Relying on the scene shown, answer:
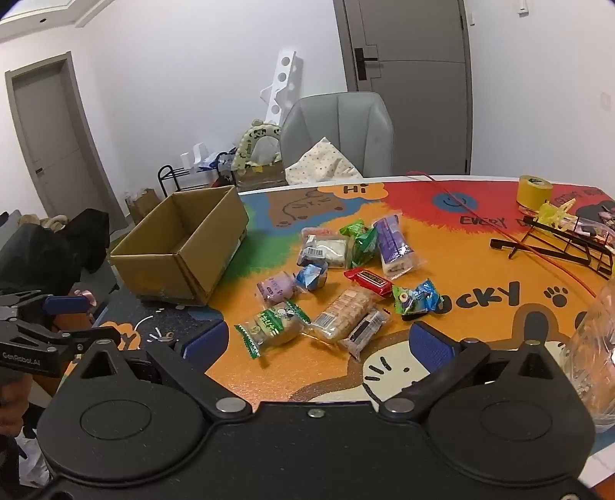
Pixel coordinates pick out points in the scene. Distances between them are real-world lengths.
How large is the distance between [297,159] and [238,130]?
1.154 meters

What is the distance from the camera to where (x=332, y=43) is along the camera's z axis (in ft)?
5.099

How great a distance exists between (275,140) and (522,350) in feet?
6.064

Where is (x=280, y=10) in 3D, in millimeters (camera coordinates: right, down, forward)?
(-242, -1663, 1433)

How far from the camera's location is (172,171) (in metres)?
2.249

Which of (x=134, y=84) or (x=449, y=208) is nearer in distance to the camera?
(x=449, y=208)

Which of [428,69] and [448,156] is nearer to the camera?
[428,69]

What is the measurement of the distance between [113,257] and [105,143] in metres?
2.768

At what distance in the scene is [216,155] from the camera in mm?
2040

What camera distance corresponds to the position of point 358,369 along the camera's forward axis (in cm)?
28.7

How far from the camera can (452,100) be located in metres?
1.636

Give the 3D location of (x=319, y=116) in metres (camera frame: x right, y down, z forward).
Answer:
(0.016, -0.576, 1.112)

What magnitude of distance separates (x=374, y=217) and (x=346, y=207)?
0.072 meters

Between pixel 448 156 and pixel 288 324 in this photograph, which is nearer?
pixel 288 324

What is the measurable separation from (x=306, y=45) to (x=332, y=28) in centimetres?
22.2

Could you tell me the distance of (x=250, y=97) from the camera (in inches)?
73.01

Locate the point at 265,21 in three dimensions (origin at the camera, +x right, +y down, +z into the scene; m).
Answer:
(-0.347, -1.612, 1.491)

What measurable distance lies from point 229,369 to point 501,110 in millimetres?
1701

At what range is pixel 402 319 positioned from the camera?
33.0cm

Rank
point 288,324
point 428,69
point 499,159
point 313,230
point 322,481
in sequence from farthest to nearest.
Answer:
point 428,69
point 499,159
point 313,230
point 288,324
point 322,481

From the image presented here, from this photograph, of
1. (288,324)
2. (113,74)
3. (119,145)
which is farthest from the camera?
(119,145)

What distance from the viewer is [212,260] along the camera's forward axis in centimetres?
40.5

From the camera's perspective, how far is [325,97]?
43.60 inches
